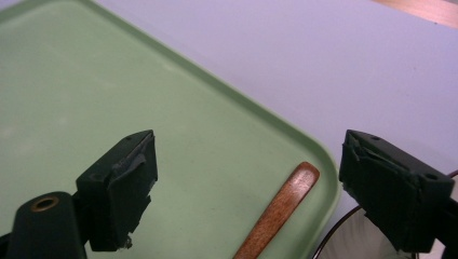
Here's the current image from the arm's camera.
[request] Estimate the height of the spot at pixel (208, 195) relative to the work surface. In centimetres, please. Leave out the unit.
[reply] 0.0
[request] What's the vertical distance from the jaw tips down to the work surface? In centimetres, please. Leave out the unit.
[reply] 6.6
